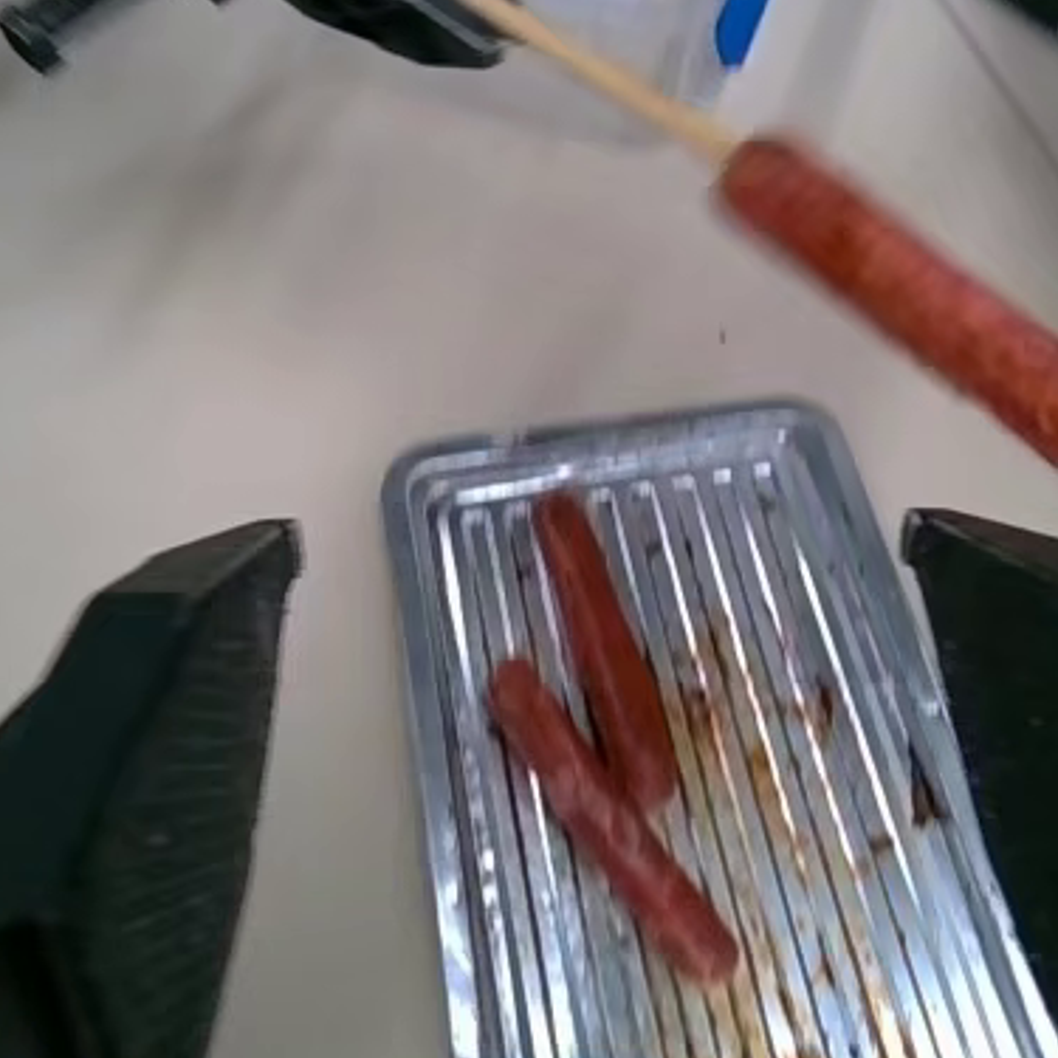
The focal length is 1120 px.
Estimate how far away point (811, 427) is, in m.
0.337
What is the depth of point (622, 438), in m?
0.336
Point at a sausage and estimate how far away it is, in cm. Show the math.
Position in the image: (607, 830)
Endpoints: (493, 676), (721, 981)
Size in the image = sqrt((721 - 493)^2 + (981 - 676)^2) = 381 px
Real size: about 9.0 cm
Distance = focal length * real size / size in the image = 1120 * 9.0 / 381 = 26.5 cm
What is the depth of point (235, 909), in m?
0.080
